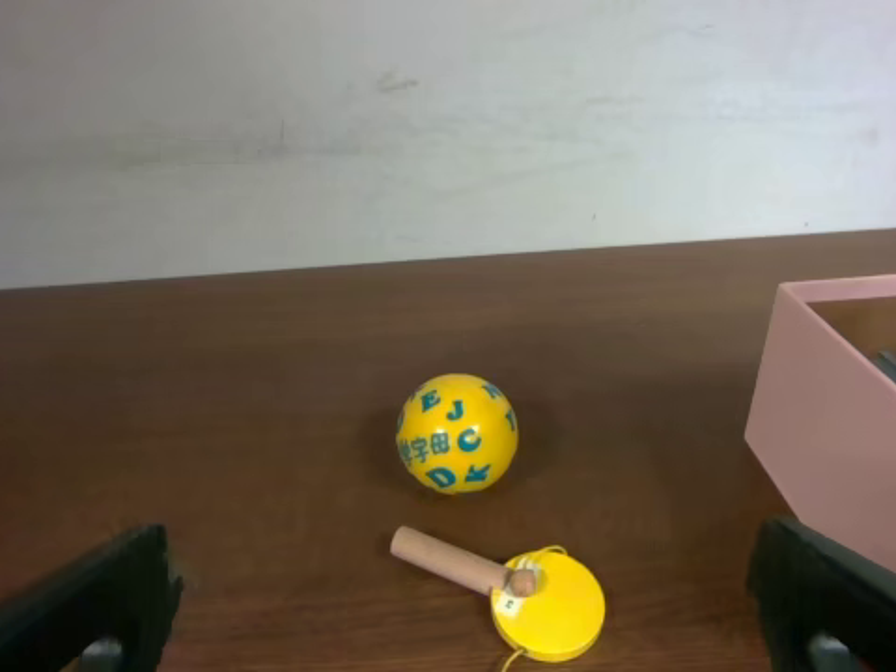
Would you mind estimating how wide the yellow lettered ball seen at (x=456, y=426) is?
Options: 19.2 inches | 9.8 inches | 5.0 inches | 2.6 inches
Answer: 2.6 inches
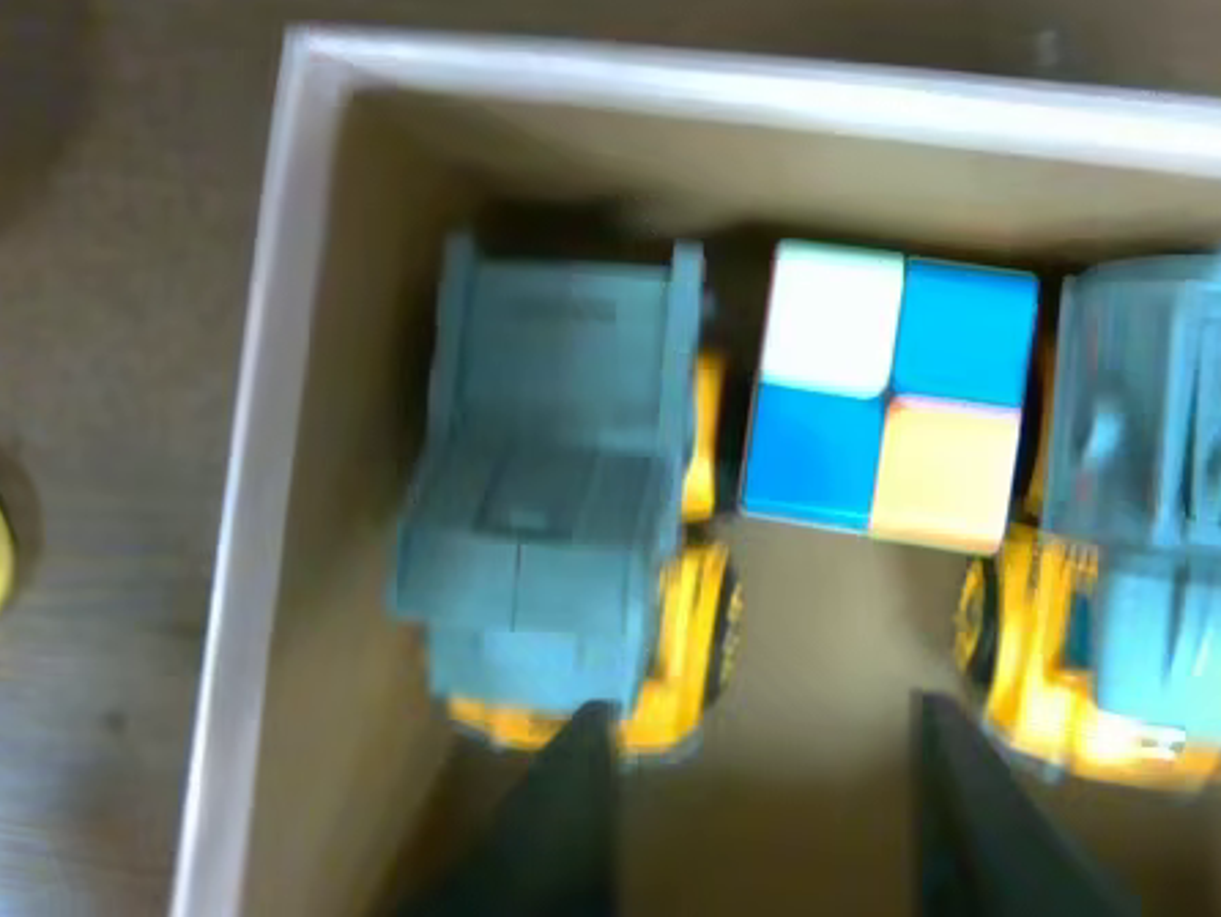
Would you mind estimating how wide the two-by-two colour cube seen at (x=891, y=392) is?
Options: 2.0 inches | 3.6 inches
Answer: 2.0 inches
